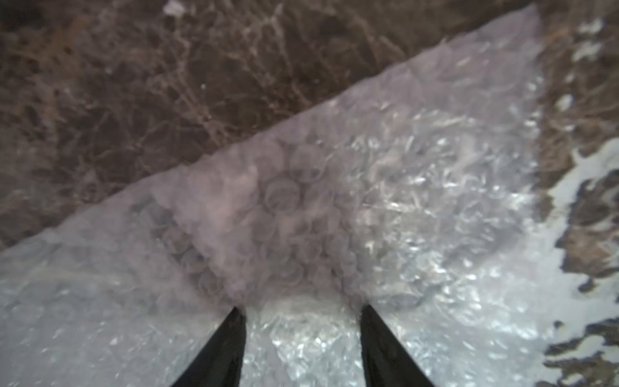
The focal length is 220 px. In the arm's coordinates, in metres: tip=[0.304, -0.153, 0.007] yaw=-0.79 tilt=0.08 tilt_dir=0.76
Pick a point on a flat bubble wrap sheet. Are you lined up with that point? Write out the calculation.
Flat bubble wrap sheet: pixel (401, 168)
Where the gripper would land: (302, 315)
Error right in the image ≈ 0.031 m
Error up in the image ≈ 0.064 m
Image right, in the arm's axes = (cos(yaw), sin(yaw)) = (cos(-0.79), sin(-0.79)) = (0.704, -0.710)
Image up, in the arm's axes = (-sin(yaw), cos(yaw)) = (0.710, 0.704)
Move = error right × image right + error up × image up = 0.031 × (0.704, -0.710) + 0.064 × (0.710, 0.704) = (0.067, 0.023) m
Target = tip + move = (0.304, -0.153) + (0.067, 0.023) = (0.371, -0.130) m
Distance to move = √(0.067² + 0.023²) = 0.071 m
Lined up (within 0.02 m)? 0.071 ≥ 0.02, so no
